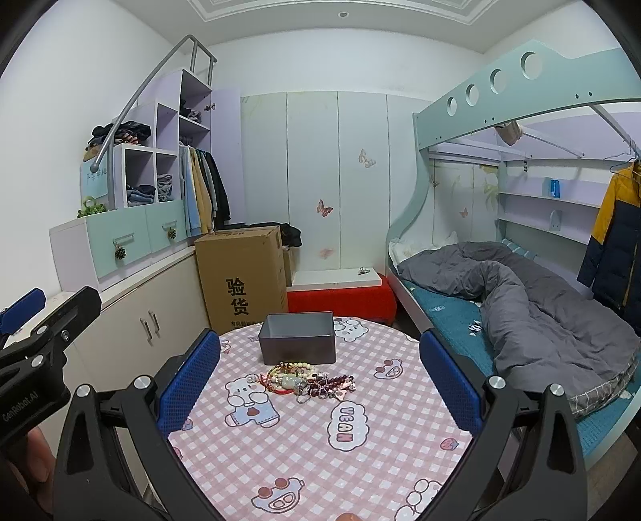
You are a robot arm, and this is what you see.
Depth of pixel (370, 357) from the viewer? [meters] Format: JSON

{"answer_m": 0.460}

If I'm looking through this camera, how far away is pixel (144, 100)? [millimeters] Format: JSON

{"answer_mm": 1061}

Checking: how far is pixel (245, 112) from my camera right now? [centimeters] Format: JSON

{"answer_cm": 164.9}

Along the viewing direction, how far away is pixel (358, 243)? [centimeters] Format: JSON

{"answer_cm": 195.7}

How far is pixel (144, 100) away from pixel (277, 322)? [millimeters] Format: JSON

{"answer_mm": 1692}

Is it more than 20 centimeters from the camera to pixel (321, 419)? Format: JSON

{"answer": true}

